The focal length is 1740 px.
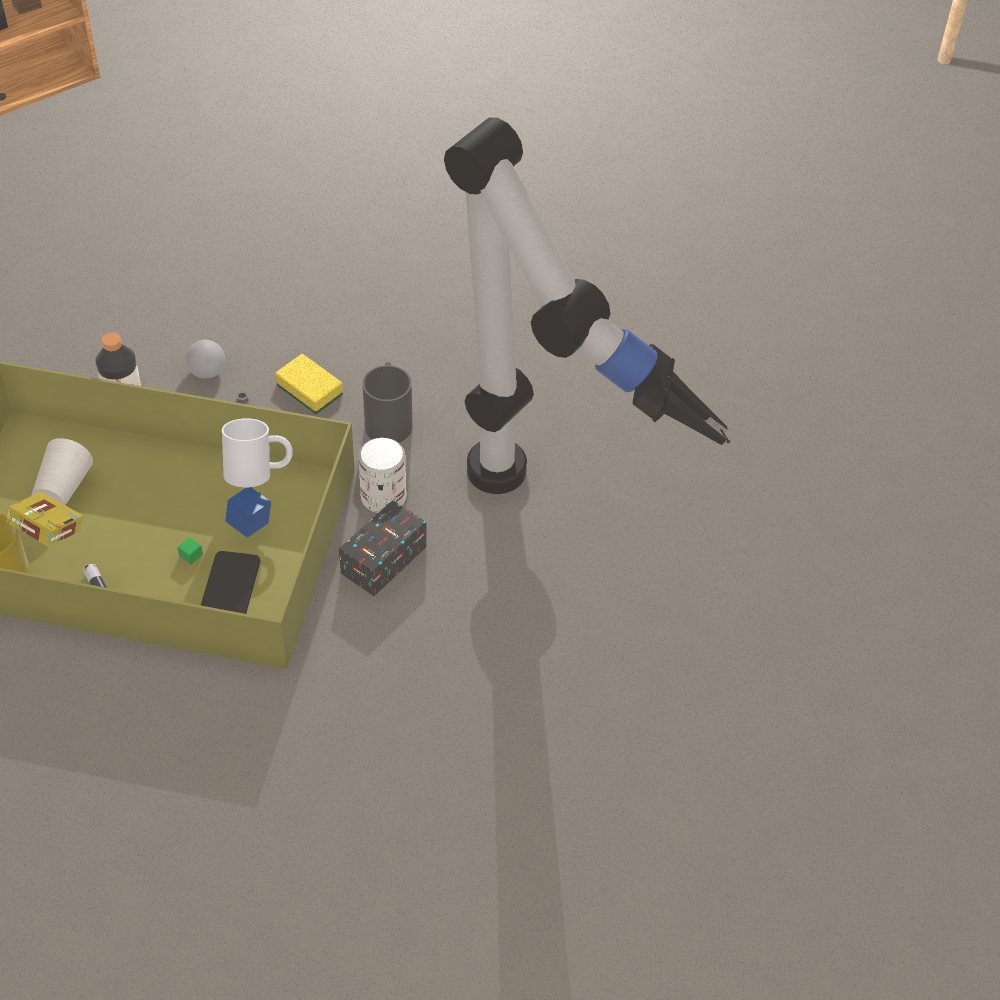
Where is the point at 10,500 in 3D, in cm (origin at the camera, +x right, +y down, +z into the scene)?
(-79.1, 0.1, 281.2)

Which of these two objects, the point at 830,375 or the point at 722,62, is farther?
the point at 722,62

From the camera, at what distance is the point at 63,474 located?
276.5cm

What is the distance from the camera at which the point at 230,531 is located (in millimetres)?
2783

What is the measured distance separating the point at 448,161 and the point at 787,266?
102.2 cm

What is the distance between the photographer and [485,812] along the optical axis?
247.9 centimetres

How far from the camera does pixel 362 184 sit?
10.902 ft

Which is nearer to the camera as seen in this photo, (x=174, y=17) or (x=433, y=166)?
(x=433, y=166)

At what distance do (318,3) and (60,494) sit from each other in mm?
1432

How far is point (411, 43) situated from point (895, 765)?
1.867 metres

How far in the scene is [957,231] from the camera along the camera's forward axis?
129.16 inches

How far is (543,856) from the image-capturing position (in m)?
2.438

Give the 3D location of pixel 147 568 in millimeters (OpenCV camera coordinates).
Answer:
(-554, 108, 2733)

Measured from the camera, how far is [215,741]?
254.2 cm

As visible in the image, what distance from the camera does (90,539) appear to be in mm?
2766

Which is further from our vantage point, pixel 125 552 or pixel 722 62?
pixel 722 62

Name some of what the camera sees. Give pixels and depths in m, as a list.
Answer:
- sponge (309, 383): 2.951 m
- cube (248, 511): 2.706 m

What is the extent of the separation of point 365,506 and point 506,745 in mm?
496
